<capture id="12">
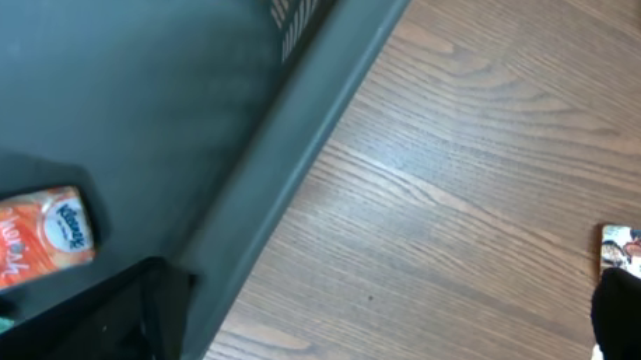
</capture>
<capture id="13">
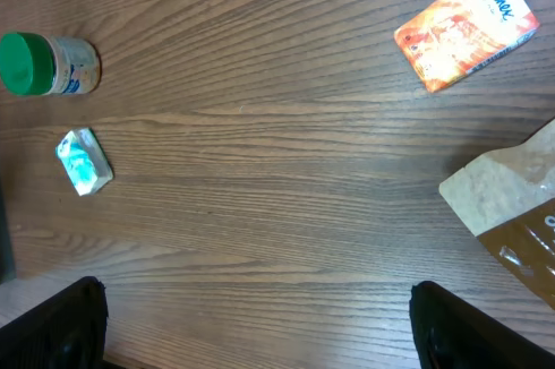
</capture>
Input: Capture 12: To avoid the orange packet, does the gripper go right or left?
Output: Right
